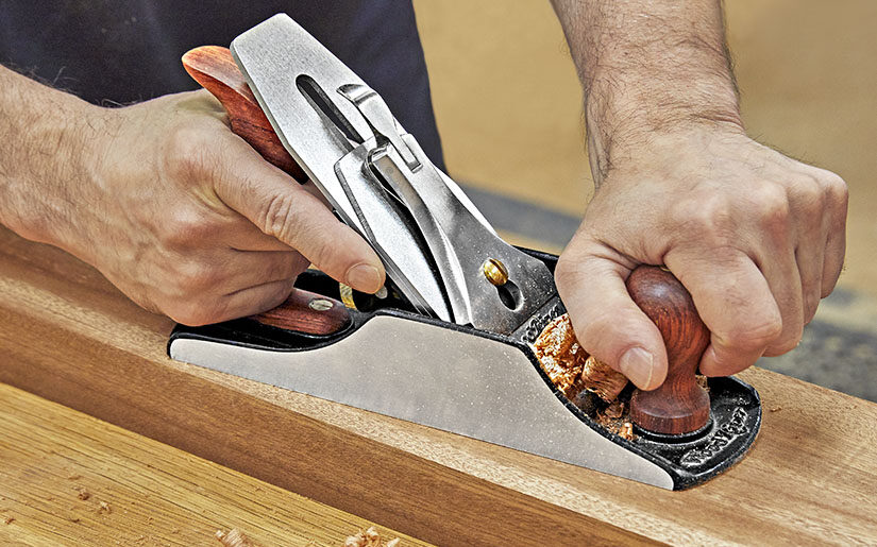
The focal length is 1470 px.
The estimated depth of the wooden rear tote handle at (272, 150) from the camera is 579 mm.
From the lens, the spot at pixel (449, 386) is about 545 mm away.
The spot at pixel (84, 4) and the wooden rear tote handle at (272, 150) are 160 mm apart.
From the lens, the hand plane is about 563 mm away.
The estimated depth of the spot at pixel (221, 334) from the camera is 593 mm.
